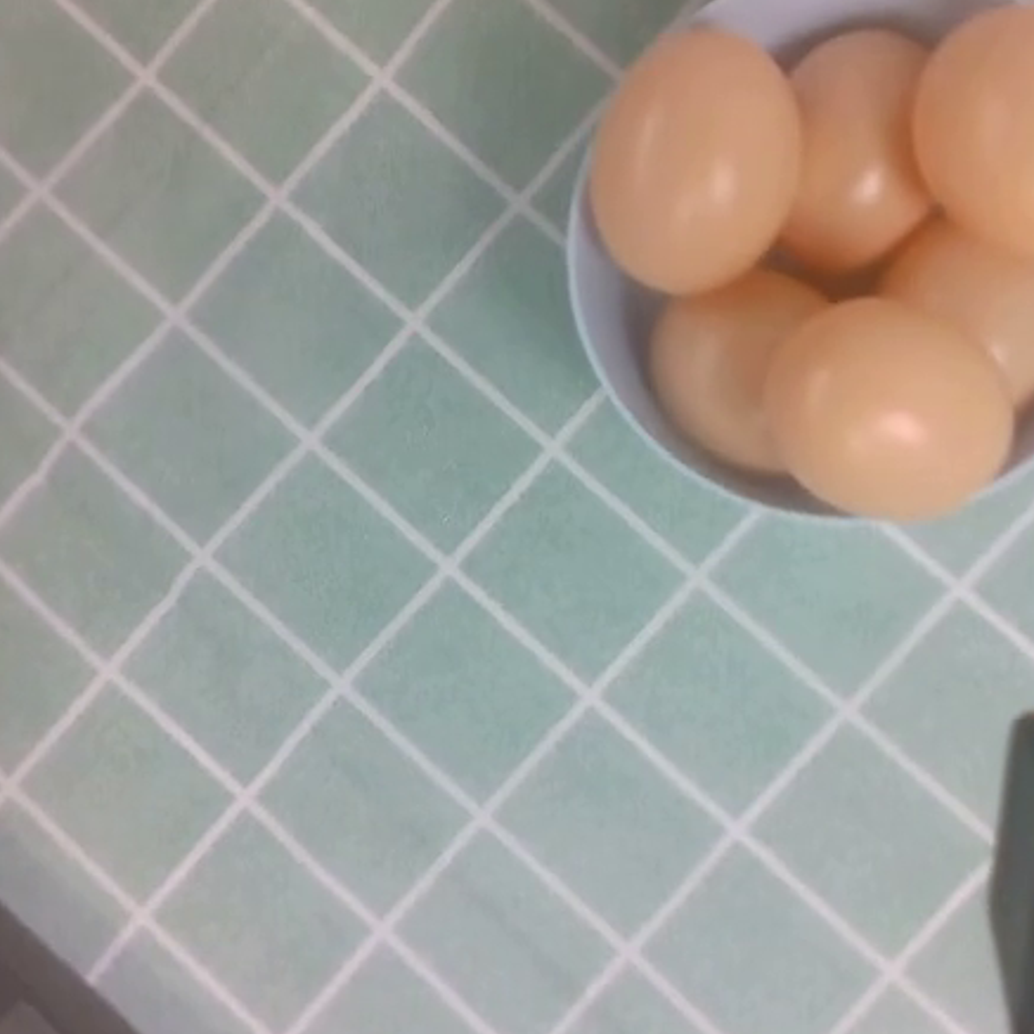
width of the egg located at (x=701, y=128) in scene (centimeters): 4
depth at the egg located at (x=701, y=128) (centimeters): 29
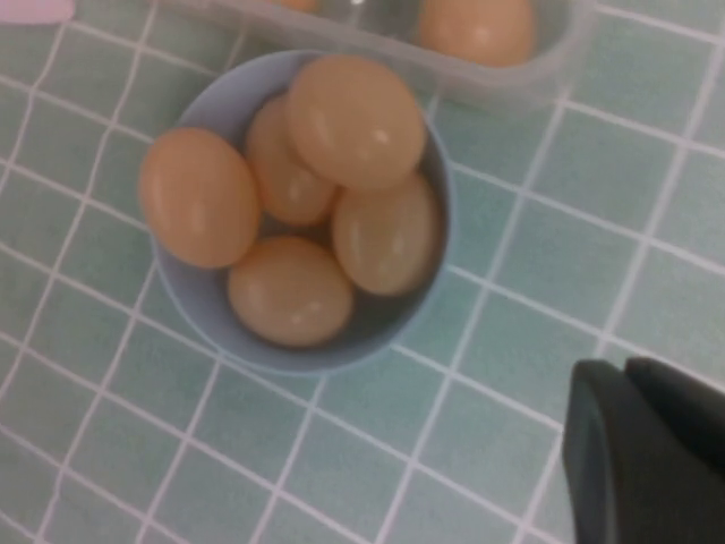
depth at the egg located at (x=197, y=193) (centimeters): 24
